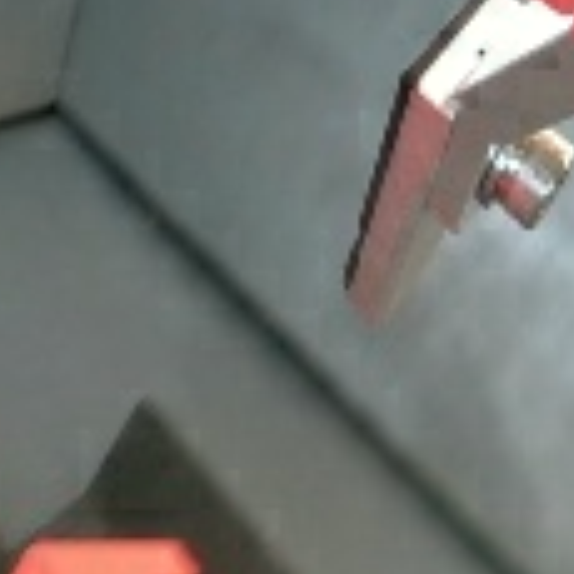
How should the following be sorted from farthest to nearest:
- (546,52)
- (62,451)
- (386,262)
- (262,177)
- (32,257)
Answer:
(262,177), (32,257), (62,451), (386,262), (546,52)

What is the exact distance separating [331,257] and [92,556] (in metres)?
0.234

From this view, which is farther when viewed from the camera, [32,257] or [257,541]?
[32,257]

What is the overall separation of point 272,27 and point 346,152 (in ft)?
0.272

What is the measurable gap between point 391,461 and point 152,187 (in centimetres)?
18.4

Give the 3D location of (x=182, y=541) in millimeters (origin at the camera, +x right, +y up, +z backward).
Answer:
(-42, -75, -311)

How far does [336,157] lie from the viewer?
459mm

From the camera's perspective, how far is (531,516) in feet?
1.301

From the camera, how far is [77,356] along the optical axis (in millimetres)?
381

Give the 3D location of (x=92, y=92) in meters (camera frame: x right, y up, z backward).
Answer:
(-0.129, 0.097, -0.502)

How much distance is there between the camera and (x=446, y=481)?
406mm

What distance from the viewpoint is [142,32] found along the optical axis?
0.507 meters

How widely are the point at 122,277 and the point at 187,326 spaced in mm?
43

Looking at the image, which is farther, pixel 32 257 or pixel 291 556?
pixel 32 257

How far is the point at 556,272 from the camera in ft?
1.391

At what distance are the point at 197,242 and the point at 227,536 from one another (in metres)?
0.182

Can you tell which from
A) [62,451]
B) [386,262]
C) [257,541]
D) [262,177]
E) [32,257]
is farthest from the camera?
[262,177]

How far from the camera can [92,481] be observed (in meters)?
0.324

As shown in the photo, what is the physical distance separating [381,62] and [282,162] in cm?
7.3

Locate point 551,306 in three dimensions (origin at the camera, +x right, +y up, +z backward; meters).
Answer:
(0.129, -0.007, -0.420)

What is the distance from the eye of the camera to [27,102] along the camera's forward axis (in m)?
0.486

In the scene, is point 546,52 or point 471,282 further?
point 471,282

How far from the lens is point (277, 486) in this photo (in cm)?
37.9
